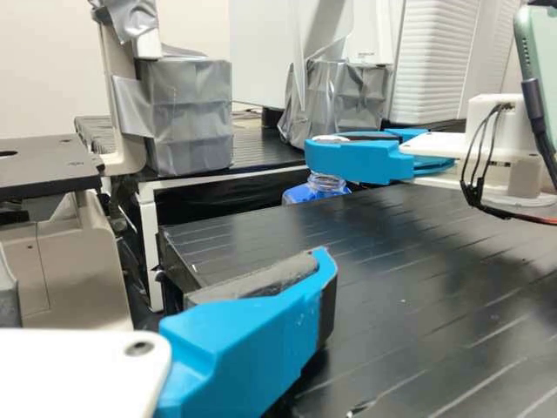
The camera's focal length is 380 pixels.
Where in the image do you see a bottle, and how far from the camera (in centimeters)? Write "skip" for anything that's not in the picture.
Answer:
(324, 185), 37.5 centimetres
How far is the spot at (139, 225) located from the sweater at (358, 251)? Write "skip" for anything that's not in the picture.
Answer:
skip
